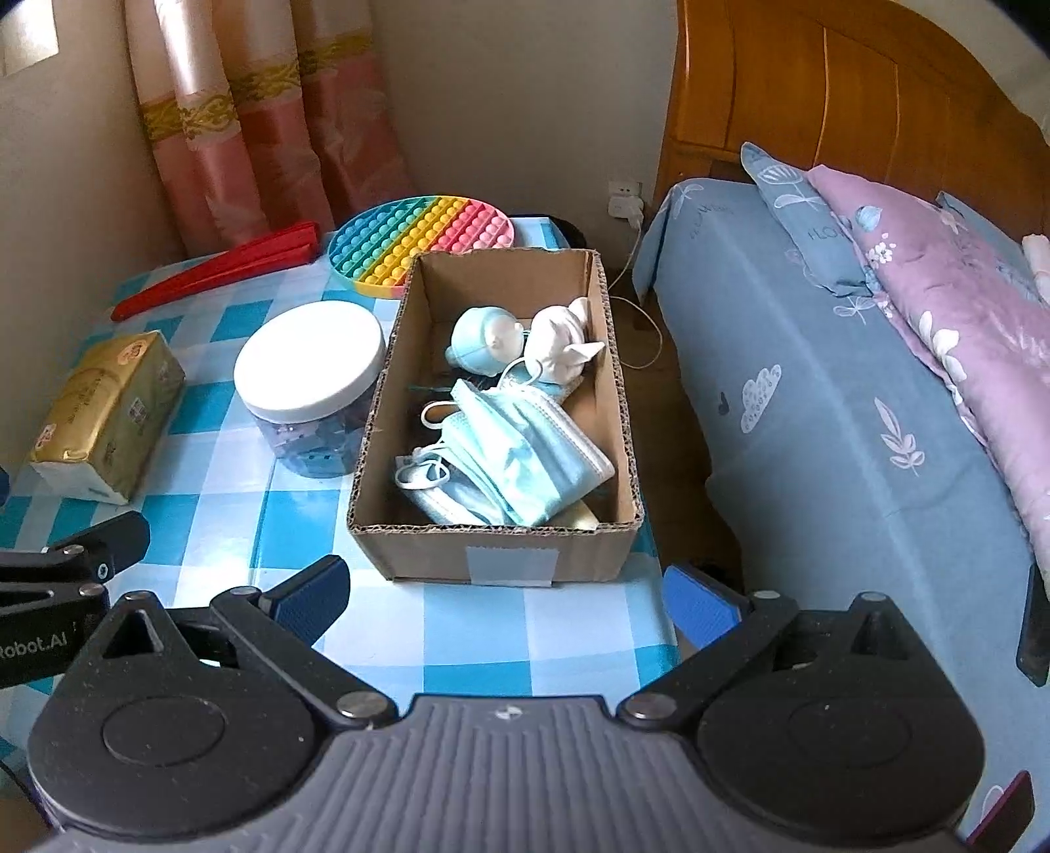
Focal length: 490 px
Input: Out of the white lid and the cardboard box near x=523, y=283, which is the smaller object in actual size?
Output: the white lid
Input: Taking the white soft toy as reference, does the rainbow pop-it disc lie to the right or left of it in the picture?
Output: left
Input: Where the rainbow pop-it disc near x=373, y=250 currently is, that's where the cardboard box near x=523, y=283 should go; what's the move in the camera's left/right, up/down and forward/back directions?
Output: left by 149 mm, then up by 76 mm, then forward by 97 mm
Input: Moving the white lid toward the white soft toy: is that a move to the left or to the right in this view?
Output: right
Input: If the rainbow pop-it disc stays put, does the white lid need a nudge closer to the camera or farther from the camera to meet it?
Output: farther
